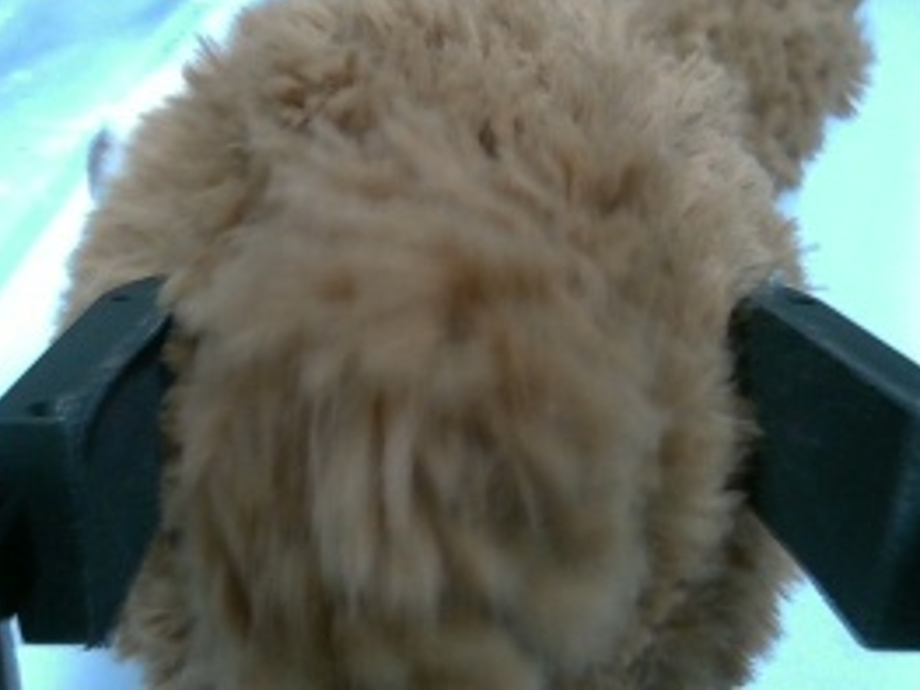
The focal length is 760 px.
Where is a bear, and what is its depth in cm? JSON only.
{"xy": [463, 288], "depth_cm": 7.8}
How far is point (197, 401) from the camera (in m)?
0.081
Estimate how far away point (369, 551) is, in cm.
7.0
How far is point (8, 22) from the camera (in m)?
0.334
